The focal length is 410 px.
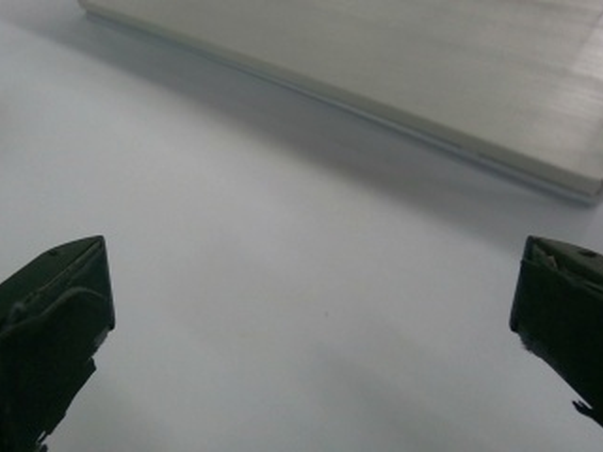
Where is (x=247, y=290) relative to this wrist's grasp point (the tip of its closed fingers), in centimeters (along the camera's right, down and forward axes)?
(-2.6, 2.3, 7.1)

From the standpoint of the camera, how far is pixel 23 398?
0.058 meters

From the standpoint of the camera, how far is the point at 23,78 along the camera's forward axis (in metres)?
0.292

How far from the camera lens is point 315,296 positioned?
0.591 ft

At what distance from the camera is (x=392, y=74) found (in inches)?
9.27

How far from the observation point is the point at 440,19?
0.862 feet

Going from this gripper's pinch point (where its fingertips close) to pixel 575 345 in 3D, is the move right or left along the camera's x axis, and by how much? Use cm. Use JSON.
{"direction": "right", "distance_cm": 4.8}

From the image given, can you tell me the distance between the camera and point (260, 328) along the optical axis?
0.174 m

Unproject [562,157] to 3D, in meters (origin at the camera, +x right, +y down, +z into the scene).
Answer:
(0.118, -0.031, 0.194)

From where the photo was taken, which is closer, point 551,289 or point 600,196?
point 551,289

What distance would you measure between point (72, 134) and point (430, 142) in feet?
0.713

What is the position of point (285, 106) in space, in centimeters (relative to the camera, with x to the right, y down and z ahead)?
(-1.0, -7.3, 25.0)

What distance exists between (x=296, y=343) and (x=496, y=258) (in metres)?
0.095

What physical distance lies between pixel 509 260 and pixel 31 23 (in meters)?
0.407

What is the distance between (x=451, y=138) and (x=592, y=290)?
151 mm

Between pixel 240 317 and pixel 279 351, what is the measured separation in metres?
0.023

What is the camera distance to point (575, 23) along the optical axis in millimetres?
250

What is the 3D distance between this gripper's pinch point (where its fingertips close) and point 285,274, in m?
0.077

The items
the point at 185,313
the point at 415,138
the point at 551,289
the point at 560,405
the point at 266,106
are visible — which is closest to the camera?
the point at 551,289

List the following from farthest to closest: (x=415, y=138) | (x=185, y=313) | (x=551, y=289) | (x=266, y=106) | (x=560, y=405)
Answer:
(x=266, y=106) → (x=415, y=138) → (x=185, y=313) → (x=560, y=405) → (x=551, y=289)

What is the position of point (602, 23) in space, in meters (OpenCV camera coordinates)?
(0.173, -0.117, 0.248)

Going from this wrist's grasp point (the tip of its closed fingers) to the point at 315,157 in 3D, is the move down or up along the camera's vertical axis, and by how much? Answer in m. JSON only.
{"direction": "up", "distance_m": 0.044}

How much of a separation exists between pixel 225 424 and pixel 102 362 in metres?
0.060

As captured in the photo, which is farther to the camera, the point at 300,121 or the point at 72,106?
the point at 72,106

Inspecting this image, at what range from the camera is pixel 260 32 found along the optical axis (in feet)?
0.886

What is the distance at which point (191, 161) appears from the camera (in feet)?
0.756

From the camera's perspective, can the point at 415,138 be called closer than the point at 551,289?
No
